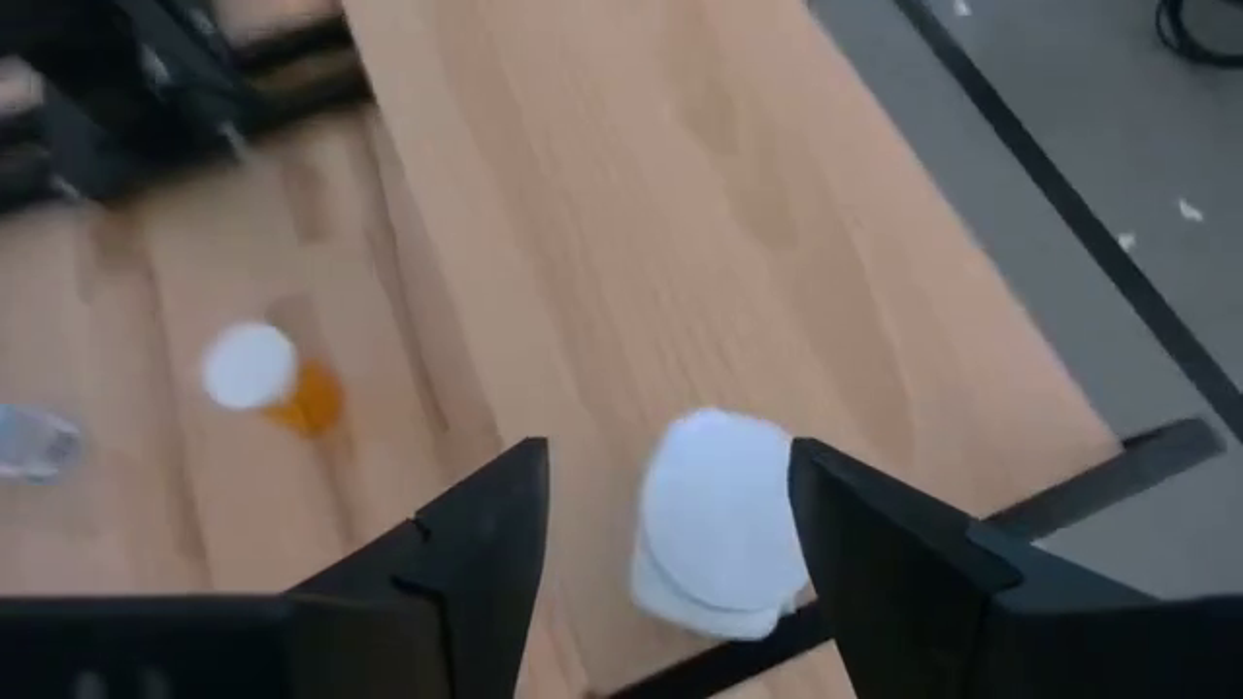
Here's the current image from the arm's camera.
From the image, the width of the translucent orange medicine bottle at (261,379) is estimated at 3.8cm.
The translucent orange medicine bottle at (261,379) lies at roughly 31.3cm from the camera.
